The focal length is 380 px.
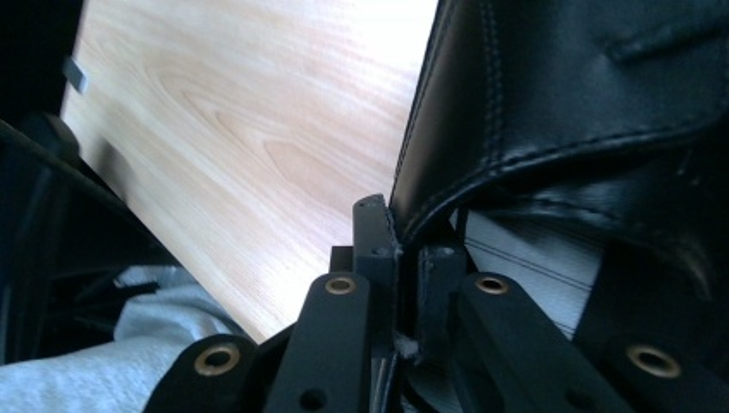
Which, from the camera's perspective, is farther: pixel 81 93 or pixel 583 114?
pixel 81 93

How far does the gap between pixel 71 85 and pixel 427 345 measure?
51.3 centimetres

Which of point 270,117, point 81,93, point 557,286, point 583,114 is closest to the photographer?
point 583,114

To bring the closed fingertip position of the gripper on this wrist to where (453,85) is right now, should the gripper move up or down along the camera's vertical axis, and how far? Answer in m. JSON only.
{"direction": "up", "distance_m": 0.033}

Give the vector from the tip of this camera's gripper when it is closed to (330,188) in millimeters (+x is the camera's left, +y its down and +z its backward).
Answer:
(29, -17, -116)

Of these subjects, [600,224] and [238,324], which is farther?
[238,324]

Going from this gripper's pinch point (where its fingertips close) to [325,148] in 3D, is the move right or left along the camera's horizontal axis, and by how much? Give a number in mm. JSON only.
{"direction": "left", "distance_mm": 32}

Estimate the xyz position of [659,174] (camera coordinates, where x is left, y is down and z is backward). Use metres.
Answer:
(-0.057, -0.006, -0.072)

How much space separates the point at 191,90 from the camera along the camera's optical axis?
11.90 inches

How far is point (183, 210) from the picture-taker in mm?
309

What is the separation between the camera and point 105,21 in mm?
375

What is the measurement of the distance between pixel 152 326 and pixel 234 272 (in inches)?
3.64

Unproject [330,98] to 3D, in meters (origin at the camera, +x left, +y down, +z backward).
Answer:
(0.020, -0.065, -0.228)

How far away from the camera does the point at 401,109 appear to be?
0.20m

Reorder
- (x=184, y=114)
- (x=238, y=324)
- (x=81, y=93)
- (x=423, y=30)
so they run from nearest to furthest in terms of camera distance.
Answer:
(x=423, y=30) → (x=238, y=324) → (x=184, y=114) → (x=81, y=93)

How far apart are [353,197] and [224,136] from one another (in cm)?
12.5

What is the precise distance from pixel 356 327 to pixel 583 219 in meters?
0.05

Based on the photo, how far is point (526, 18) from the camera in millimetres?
67

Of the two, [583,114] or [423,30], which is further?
[423,30]

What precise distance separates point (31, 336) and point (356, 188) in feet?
1.25

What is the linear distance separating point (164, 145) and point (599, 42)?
33.8 centimetres

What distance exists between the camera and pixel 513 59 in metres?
0.07

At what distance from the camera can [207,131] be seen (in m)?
0.29

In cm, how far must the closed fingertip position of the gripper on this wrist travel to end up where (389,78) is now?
12.3

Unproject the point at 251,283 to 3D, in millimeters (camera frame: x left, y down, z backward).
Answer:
(80, 55, -267)

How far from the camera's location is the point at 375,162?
8.35 inches

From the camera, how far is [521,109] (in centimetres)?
6.8
